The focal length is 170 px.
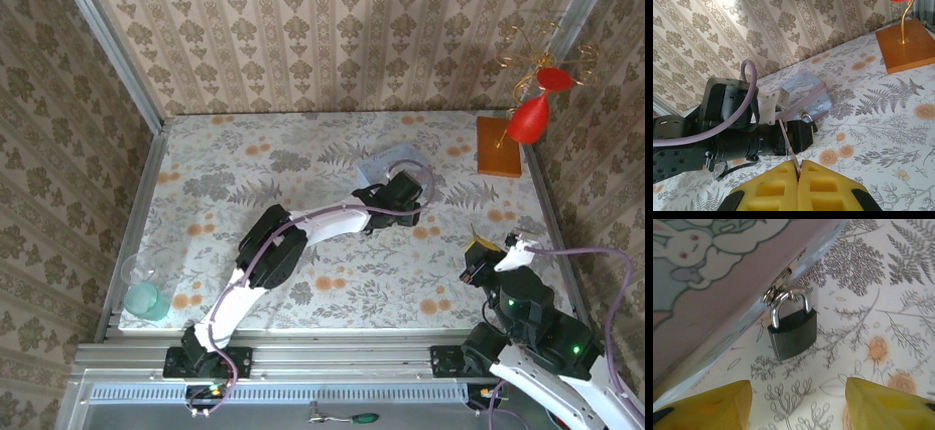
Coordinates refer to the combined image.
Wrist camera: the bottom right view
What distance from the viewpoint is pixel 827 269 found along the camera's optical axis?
14.7 cm

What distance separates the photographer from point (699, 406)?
7.0cm

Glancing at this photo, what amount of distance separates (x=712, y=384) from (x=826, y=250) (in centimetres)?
13.7

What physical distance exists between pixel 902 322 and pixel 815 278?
0.09 meters

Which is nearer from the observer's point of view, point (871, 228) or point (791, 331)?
point (791, 331)

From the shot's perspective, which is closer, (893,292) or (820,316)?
(820,316)

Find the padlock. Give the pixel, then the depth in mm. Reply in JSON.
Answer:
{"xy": [791, 331], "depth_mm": 106}

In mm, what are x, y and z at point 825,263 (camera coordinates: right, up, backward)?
(25, 53, -147)

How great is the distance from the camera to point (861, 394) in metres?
0.07

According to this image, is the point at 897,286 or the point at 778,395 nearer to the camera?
the point at 778,395

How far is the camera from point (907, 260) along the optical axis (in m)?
0.17

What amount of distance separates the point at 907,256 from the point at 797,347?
5.94 inches

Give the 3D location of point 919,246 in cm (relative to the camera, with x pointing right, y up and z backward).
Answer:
(13.0, 8.2, -17.8)

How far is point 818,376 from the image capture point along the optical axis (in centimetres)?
12.8

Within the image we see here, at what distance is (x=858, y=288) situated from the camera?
15.1 cm

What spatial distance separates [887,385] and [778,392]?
9.0 cm

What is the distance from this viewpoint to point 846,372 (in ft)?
0.44

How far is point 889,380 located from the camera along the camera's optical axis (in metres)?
0.14
